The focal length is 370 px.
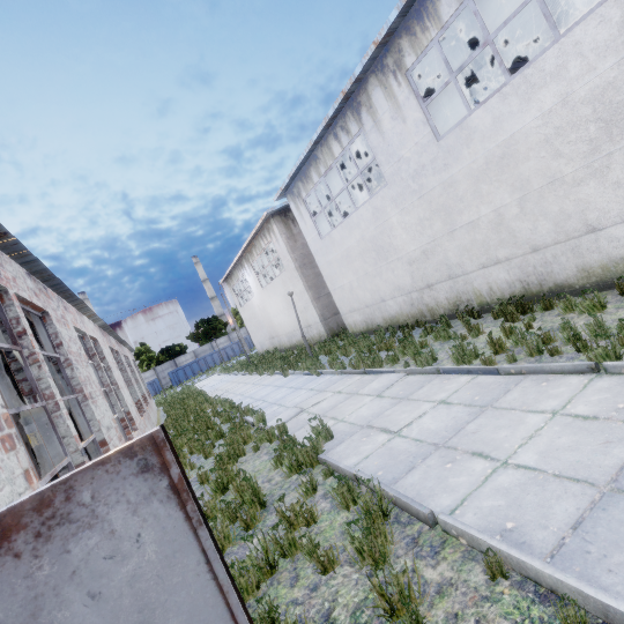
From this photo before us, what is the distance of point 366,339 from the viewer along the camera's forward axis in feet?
47.5

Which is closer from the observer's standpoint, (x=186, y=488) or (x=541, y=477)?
(x=186, y=488)

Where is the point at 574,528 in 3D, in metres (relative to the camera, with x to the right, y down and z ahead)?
(2.01, 1.64, 2.88)

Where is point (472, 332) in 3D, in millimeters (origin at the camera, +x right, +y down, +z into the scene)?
(3877, 466, 8904)

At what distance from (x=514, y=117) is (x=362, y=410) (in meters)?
7.14

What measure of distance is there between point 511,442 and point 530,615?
2094mm

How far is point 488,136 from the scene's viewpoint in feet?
27.8

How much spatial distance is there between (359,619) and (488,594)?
101 centimetres

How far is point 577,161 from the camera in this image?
720 centimetres

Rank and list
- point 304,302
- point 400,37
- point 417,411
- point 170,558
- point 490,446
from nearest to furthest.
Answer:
1. point 170,558
2. point 490,446
3. point 417,411
4. point 400,37
5. point 304,302

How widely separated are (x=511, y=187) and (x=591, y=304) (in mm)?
3331

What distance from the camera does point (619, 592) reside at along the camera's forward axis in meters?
2.33

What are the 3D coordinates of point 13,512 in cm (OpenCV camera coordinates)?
(-66, 44, 86)

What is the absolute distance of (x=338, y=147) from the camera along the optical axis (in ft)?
43.5

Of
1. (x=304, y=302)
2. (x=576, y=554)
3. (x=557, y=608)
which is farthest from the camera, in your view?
(x=304, y=302)

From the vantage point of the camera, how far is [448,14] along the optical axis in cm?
804

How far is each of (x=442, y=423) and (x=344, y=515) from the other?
2.01 meters

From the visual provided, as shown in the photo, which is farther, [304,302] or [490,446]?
[304,302]

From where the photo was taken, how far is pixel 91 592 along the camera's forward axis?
891mm

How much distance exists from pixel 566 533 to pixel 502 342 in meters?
4.71

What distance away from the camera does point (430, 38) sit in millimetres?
8645

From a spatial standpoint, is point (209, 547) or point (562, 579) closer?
point (209, 547)

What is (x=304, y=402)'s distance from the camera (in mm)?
10279
